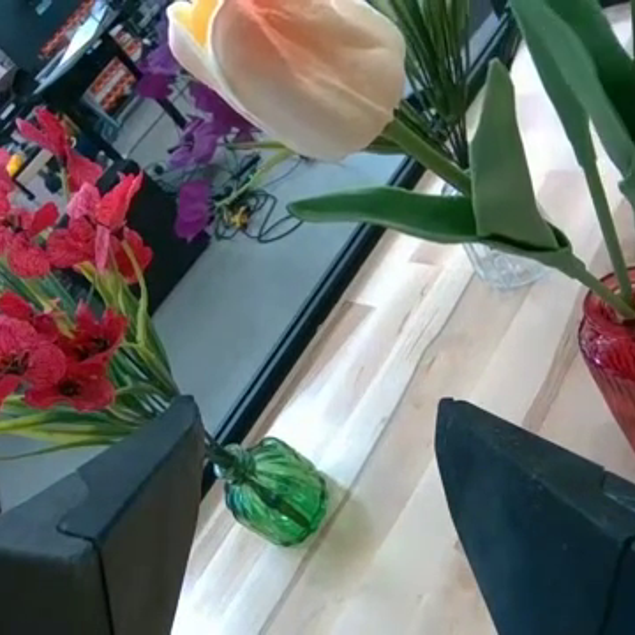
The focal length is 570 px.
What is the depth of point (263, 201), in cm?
285.2
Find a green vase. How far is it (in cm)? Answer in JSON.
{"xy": [274, 482], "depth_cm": 41.0}
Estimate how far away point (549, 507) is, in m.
0.070
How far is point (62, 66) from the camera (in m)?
2.877
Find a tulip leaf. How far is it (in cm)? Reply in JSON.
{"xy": [505, 209], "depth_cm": 15.4}
